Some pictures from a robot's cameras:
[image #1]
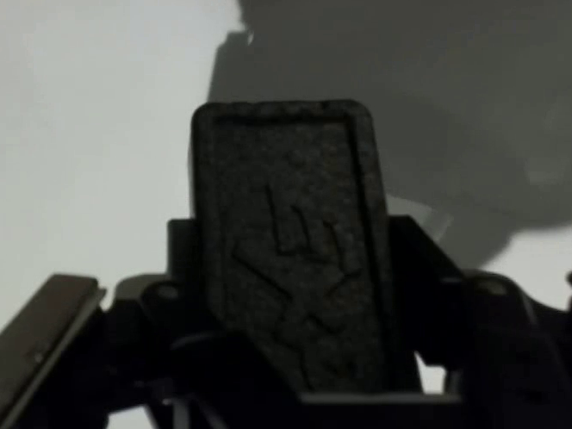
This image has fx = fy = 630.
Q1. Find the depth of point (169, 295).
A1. ~12.0 cm.

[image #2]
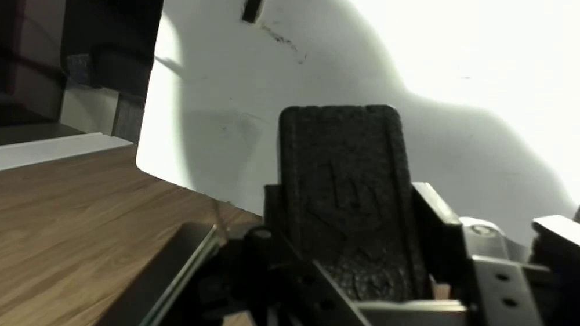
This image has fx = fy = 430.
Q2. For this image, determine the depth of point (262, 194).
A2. ~32.2 cm.

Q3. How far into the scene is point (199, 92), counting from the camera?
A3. ~32.7 cm.

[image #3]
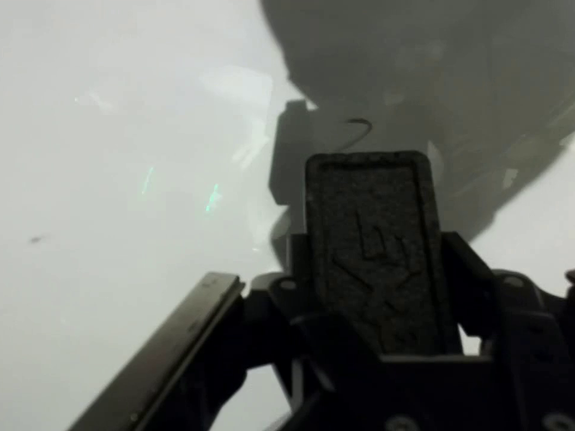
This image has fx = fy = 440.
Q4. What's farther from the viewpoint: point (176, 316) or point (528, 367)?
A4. Point (176, 316).

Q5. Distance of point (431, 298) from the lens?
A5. ~14.6 cm.

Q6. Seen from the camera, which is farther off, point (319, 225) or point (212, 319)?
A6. Point (319, 225).

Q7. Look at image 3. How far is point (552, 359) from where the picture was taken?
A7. ~8.7 cm.

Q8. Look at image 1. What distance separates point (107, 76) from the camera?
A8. ~30.8 cm.

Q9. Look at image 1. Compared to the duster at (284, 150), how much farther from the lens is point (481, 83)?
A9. ~18.4 cm.

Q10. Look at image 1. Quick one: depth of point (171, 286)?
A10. ~12.2 cm.

